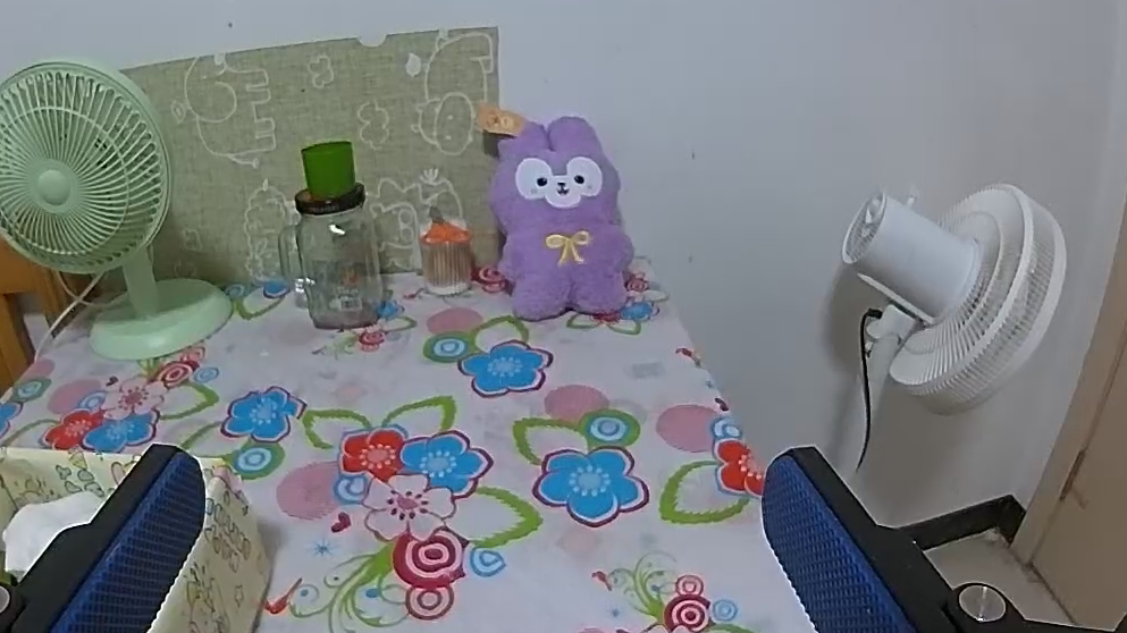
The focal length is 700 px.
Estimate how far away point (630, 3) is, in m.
0.734
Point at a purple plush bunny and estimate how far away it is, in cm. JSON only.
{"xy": [564, 224], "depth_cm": 69.8}
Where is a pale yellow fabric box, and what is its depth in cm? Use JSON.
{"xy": [213, 622], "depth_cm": 30.3}
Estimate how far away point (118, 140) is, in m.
0.560
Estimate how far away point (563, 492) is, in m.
0.466
